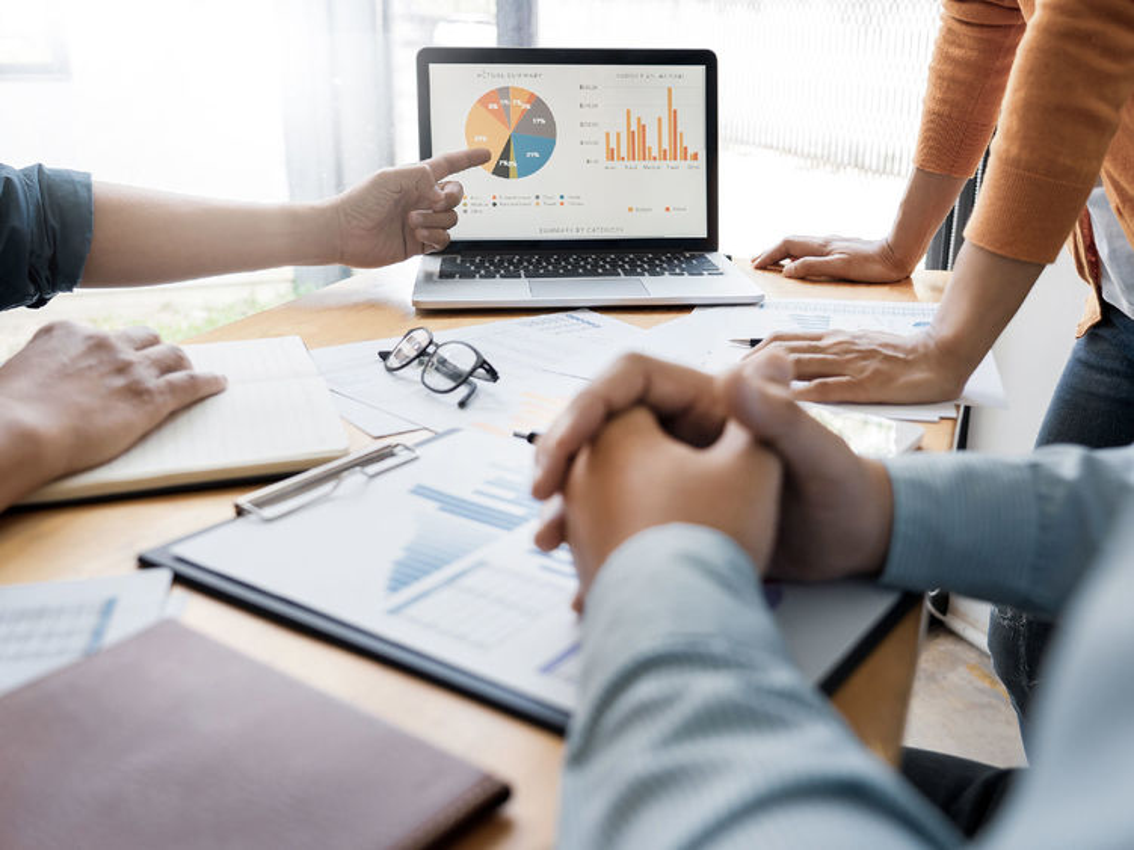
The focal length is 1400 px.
[request] Find the distance between the clipboard metal clip and the camera.
(A) 78.1 centimeters
(B) 112.3 centimeters
(C) 54.3 centimeters
[reply] (A) 78.1 centimeters
[request] If you stretched a string from the laptop located at column 577, row 177 straight to the clipboard metal clip located at column 322, row 480, how long would it be?
(A) 60.2 centimeters
(B) 16.8 centimeters
(C) 31.9 centimeters
(D) 113.9 centimeters
[reply] (A) 60.2 centimeters
[request] please estimate depth for the laptop keyboard
(A) 349.5 centimeters
(B) 210.6 centimeters
(C) 127.0 centimeters
[reply] (C) 127.0 centimeters
[request] Does the laptop appear deeper in the image than the clipboard located at column 502, row 551?
(A) Yes
(B) No
[reply] (A) Yes
